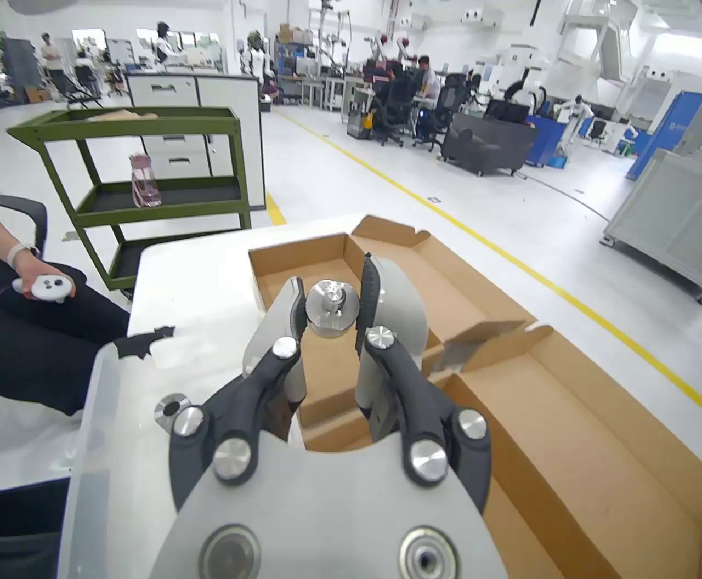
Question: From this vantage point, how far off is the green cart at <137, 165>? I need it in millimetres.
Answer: ~1049 millimetres

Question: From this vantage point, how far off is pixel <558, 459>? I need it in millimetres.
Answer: ~261 millimetres

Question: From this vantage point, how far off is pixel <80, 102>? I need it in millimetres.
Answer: ~3542 millimetres

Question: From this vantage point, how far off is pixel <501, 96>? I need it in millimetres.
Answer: ~2814 millimetres

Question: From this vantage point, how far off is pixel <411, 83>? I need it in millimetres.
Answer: ~3654 millimetres

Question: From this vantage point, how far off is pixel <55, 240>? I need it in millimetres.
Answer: ~1576 millimetres

